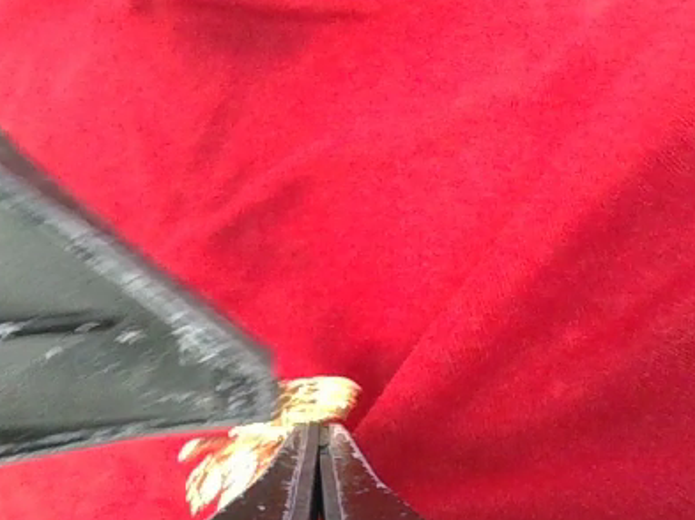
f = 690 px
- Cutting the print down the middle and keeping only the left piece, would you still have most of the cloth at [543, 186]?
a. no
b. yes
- a.
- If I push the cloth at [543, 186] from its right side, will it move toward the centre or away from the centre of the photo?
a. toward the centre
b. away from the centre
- a.
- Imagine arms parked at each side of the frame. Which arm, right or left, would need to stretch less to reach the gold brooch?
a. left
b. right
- a.
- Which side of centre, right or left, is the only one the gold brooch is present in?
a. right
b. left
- b.
